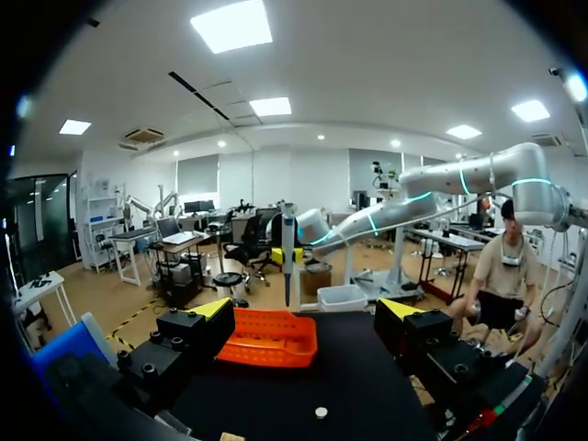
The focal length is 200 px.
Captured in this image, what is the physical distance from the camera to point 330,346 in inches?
18.44

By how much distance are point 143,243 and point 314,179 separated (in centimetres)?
469.4

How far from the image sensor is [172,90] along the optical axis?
155.4cm

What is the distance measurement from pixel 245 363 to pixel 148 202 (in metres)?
5.76

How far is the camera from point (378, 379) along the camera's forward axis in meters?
0.33

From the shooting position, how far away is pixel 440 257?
330.2cm

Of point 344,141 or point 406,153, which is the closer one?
point 344,141

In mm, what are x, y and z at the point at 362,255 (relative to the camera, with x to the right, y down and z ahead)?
(1177, 521, 3726)

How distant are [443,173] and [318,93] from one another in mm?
2496

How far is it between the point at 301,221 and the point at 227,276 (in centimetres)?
159.0

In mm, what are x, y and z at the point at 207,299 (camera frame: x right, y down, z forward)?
(-1139, 837, 2015)

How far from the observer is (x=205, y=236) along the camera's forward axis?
2.10 m

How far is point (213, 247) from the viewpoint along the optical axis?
4.16m

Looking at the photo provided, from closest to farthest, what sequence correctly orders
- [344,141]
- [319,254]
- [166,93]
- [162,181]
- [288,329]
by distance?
[288,329] < [319,254] < [166,93] < [344,141] < [162,181]

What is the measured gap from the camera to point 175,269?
211.0 centimetres

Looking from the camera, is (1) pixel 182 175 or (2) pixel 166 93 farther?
(1) pixel 182 175

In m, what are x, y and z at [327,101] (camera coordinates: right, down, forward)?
(0.367, -1.922, 2.454)

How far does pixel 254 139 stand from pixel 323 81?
2.56m

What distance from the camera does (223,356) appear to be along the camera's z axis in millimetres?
390

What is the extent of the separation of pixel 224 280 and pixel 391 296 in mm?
1789

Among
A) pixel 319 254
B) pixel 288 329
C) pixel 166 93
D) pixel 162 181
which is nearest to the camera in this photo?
pixel 288 329

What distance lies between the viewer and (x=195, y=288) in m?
2.24

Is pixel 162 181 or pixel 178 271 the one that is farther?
pixel 162 181
